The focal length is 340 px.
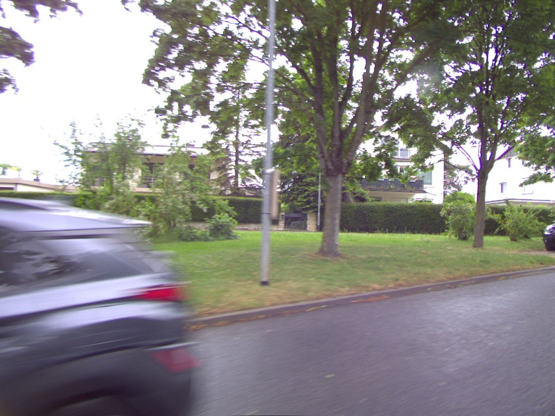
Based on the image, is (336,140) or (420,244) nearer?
(336,140)

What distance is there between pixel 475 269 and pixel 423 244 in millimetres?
5249

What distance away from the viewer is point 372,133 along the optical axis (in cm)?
1280

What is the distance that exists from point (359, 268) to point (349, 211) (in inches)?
577

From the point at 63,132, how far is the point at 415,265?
515 inches

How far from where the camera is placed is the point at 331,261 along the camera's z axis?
8323 millimetres

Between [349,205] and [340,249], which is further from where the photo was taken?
[349,205]

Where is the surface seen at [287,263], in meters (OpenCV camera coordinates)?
(0.23, 1.26, 8.06)

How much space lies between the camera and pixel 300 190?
22375mm

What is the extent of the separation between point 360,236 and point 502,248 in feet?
17.3

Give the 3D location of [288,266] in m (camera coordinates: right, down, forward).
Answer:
(0.25, 1.28, 7.72)

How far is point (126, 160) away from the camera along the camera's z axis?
1433cm

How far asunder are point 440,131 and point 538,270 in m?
6.00

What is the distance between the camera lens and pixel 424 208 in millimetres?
22595

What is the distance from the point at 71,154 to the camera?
12798 mm

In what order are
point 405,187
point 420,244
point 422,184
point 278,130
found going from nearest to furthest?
point 278,130 → point 420,244 → point 405,187 → point 422,184

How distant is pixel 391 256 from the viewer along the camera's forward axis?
930 centimetres

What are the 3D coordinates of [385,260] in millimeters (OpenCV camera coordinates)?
(2755, 1289, 8791)

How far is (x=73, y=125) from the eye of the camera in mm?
13410

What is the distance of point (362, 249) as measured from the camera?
420 inches

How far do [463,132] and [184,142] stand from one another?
12.8 metres

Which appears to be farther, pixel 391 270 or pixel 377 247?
pixel 377 247

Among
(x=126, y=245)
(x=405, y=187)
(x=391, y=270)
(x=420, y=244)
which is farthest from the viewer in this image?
(x=405, y=187)
